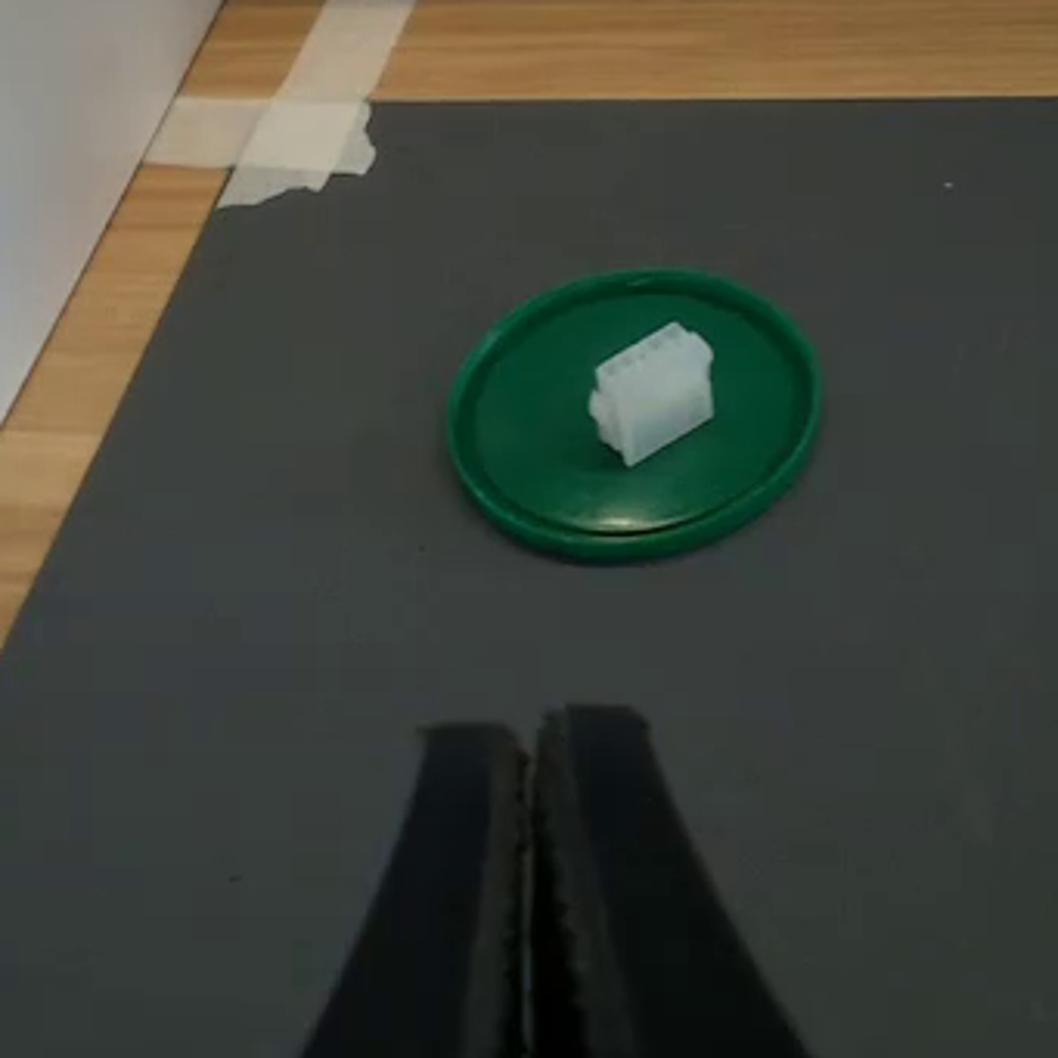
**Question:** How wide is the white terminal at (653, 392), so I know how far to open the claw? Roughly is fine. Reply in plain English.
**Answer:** A gripper closing on the white terminal at (653, 392) needs an opening of about 31mm.

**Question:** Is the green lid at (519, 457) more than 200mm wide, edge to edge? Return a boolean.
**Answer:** false

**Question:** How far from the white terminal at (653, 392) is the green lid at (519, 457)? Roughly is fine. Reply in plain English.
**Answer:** The 3D distance between the green lid at (519, 457) and the white terminal at (653, 392) comes to 36mm.

